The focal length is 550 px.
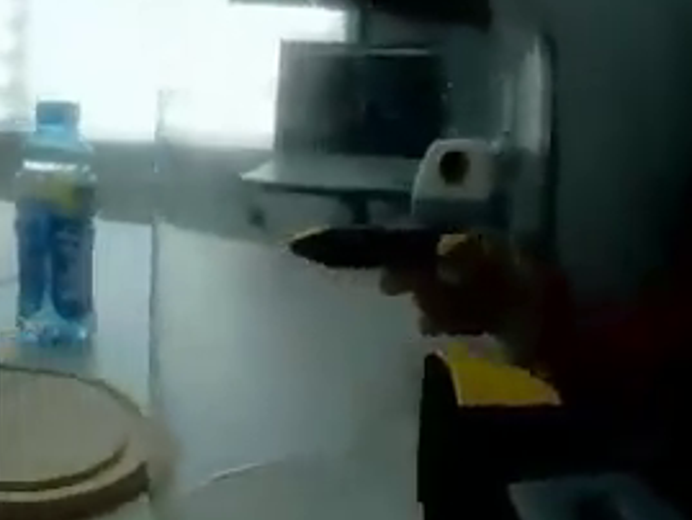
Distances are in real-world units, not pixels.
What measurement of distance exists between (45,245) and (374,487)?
30.9 centimetres

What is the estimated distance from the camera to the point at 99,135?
1545mm

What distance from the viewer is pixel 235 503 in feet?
0.877

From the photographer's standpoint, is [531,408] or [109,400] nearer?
[531,408]

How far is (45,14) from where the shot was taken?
5.004 ft

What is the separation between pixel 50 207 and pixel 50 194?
0.011 m

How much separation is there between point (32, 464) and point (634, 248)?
1.262 metres

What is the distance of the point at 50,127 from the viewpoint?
1.260ft

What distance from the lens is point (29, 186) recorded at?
0.381 meters

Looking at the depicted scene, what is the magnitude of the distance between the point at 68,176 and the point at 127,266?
36.5 centimetres

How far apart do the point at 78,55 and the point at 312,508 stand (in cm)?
169.7

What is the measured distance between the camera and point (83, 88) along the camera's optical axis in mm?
1531

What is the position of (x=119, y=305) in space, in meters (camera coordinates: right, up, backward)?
(-0.243, -0.057, -0.563)

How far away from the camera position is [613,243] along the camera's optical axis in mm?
1186

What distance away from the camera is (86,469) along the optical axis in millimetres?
245

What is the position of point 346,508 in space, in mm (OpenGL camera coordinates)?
(7, -135, -274)

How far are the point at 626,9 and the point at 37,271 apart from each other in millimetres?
1285

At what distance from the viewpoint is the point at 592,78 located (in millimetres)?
1132

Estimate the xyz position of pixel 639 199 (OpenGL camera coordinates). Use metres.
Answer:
(0.698, 0.090, -1.151)
